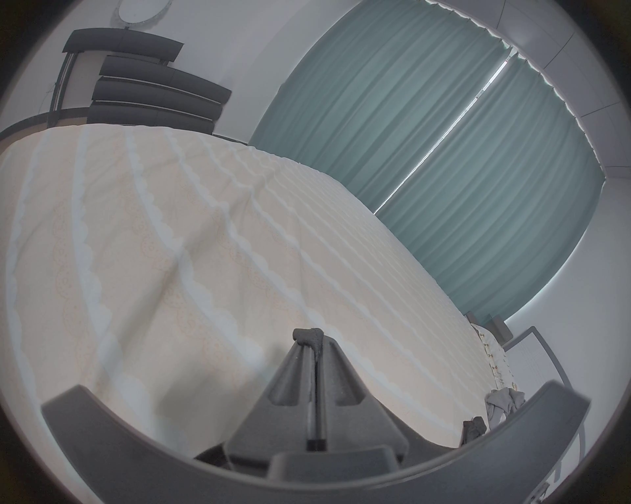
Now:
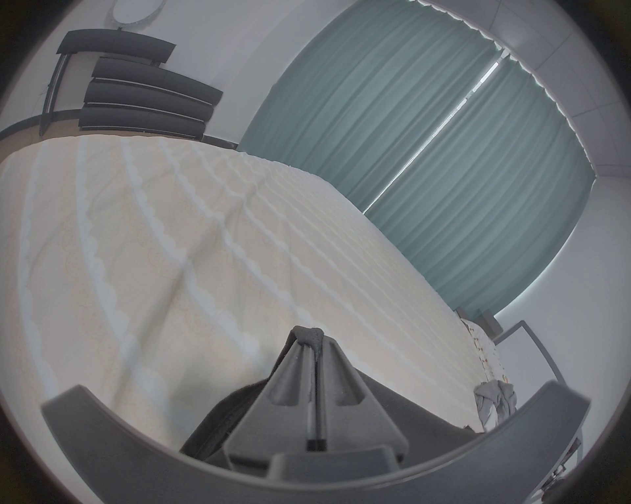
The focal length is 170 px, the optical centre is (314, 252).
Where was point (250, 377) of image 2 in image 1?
[251, 391]
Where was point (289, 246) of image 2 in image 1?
[299, 242]
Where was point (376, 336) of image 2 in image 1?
[392, 342]
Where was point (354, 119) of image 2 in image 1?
[364, 118]
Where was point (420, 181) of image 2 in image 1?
[431, 181]
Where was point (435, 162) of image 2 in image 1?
[447, 163]
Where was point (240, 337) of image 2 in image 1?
[241, 342]
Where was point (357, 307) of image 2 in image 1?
[372, 309]
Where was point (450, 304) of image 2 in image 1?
[460, 308]
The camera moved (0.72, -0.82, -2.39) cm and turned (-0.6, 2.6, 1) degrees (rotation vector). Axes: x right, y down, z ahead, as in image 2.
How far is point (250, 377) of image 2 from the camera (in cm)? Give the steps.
In image 1: (251, 391)
Lens distortion: too large to triangulate
Depth ≈ 11.3 cm
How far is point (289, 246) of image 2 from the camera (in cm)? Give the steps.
In image 1: (299, 242)
Lens distortion: small
With the camera's turn undone = (299, 242) rotated by (0.6, -2.6, -1) degrees = (291, 240)
Disparity in y = 240 - 246 = -6 px, too small to triangulate
Depth ≈ 28.0 cm
